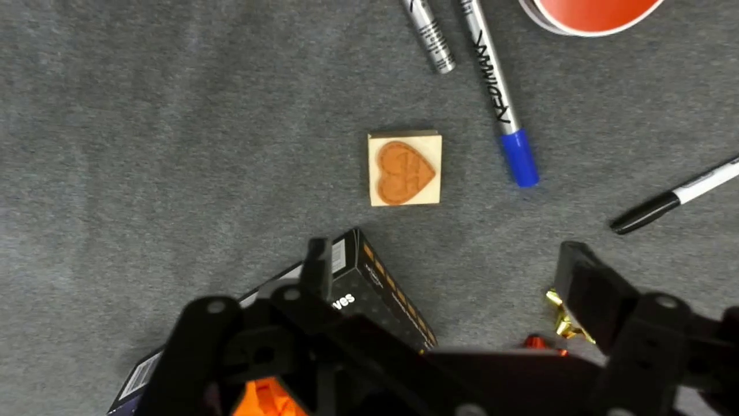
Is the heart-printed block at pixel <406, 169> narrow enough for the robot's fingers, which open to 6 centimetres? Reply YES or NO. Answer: YES
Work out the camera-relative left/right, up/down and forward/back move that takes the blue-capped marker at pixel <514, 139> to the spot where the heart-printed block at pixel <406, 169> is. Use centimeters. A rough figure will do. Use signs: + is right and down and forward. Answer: (-8, 2, 0)
